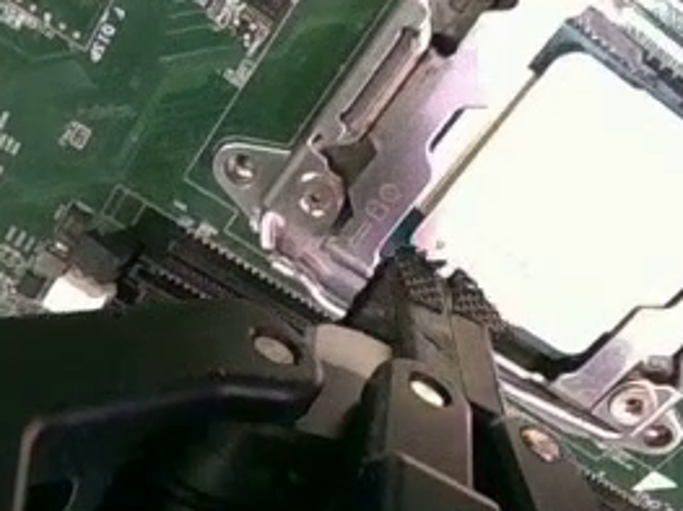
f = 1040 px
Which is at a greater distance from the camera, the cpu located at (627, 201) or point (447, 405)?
cpu located at (627, 201)
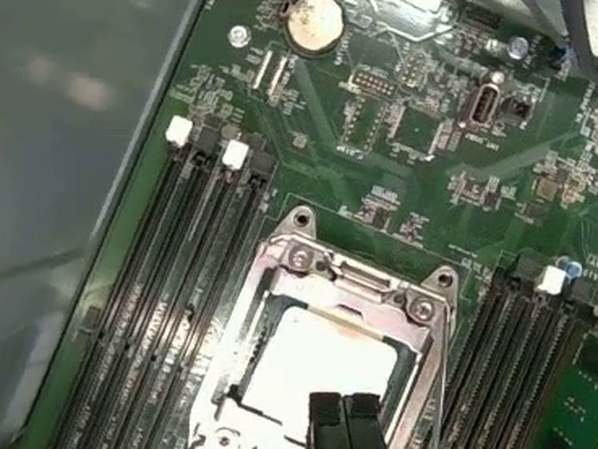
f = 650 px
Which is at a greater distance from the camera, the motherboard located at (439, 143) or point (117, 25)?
motherboard located at (439, 143)
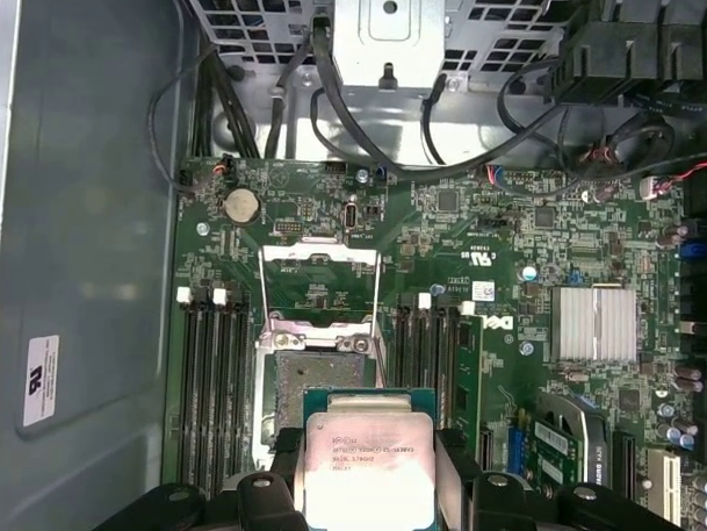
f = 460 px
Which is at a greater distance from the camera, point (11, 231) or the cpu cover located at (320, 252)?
cpu cover located at (320, 252)
